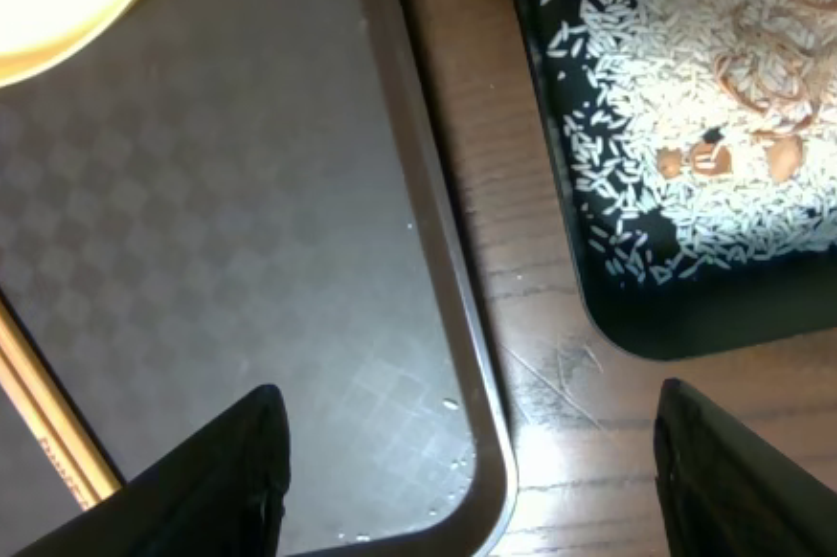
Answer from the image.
Does reaching the brown tray at (236, 251) mean moving the hand left or right?

left

How would you describe where the rice at (772, 60) is, relative to the fingers, on all three gripper axes? Report lengths in mm.

101 mm right / 32 mm up / 133 mm forward

I'm aiming for the black tray at (717, 318): left or right from here?

right

